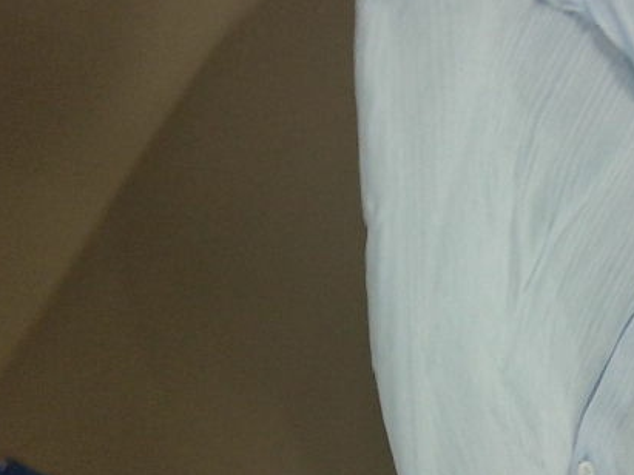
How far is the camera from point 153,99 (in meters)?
0.37

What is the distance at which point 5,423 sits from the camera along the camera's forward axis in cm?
34.2

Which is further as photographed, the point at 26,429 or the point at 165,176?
the point at 165,176

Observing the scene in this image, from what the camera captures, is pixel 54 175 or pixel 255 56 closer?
pixel 54 175

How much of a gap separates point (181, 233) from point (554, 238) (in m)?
0.19

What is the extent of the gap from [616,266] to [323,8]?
21.0 centimetres

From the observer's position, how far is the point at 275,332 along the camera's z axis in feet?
1.24

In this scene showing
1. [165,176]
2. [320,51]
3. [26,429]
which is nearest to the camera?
[26,429]

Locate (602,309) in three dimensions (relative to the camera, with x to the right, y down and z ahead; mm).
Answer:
(147, 37, 358)

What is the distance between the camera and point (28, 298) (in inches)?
13.76

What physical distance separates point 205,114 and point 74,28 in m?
0.07

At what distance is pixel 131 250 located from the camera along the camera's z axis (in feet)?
1.19

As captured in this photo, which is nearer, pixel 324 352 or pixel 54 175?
pixel 54 175

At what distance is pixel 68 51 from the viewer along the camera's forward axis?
14.26 inches

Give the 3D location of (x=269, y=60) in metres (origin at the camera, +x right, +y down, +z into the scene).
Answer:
(-0.025, -0.094, 0.391)

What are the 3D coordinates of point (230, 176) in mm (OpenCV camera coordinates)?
(-45, -32, 381)

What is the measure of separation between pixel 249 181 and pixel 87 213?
8.1cm

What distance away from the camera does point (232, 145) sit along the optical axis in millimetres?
382

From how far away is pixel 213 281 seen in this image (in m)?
0.37

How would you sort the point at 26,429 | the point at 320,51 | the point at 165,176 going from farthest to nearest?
1. the point at 320,51
2. the point at 165,176
3. the point at 26,429

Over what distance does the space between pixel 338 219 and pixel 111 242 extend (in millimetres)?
116

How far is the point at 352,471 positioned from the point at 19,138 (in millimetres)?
233

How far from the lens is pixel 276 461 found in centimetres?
36.8
